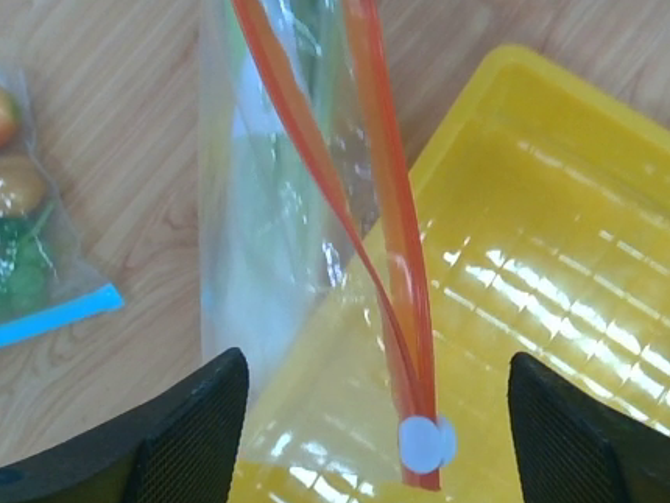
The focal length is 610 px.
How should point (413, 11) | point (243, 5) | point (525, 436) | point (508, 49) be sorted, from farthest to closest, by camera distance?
1. point (413, 11)
2. point (508, 49)
3. point (243, 5)
4. point (525, 436)

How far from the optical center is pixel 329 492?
0.363m

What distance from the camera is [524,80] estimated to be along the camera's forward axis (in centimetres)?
34.9

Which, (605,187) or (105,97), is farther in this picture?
(105,97)

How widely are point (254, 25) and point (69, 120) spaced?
11.60 inches

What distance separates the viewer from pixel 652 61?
0.394 meters

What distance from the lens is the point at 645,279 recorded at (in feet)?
1.203

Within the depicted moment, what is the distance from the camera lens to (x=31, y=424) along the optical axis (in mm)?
393

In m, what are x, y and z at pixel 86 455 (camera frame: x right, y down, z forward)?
(-0.034, 0.028, 0.084)

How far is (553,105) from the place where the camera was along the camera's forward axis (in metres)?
0.350

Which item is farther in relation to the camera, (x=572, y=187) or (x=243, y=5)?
(x=572, y=187)

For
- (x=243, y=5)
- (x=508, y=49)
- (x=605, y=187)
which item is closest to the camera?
(x=243, y=5)

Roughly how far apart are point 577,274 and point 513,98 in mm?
116

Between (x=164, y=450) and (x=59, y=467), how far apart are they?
0.016m

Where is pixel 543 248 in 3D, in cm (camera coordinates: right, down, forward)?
(13.2, -0.2, 37.7)

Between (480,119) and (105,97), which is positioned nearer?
(480,119)

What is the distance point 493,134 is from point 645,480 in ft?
1.135

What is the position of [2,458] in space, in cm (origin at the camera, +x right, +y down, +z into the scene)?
(-21.0, 13.1, 39.1)

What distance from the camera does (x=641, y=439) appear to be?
0.087 metres

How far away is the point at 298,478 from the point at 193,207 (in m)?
0.185

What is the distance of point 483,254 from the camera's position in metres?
0.380

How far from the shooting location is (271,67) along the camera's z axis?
18.3 centimetres

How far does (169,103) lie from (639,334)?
1.120 ft
